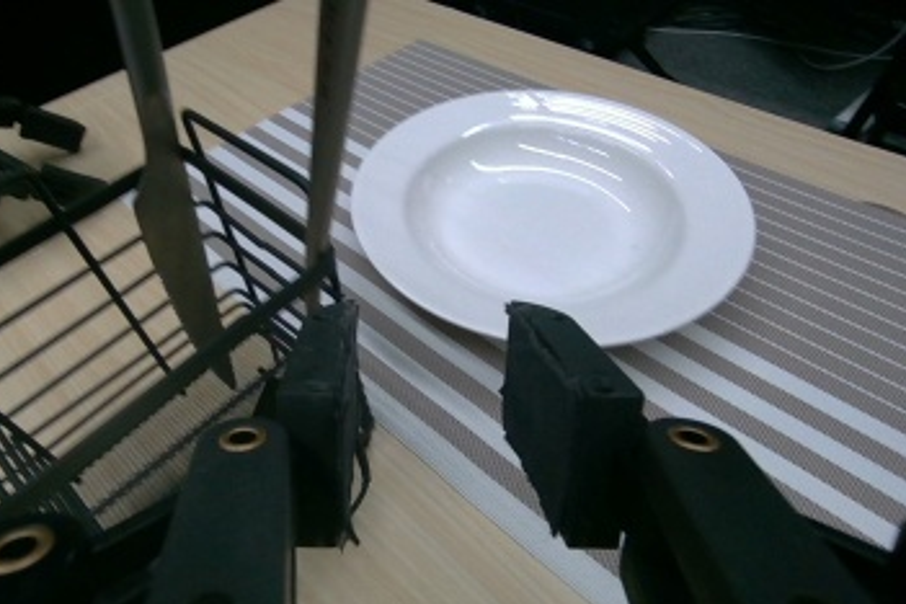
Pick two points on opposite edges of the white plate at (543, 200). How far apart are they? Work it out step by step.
Real span: about 20.6 cm
Edge pixels: (351, 202), (756, 230)
Apparent span = sqrt((756 - 351)^2 + (230 - 202)^2) = 406 px
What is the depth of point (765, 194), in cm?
34.5
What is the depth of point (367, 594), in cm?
21.5
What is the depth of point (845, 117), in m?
1.400
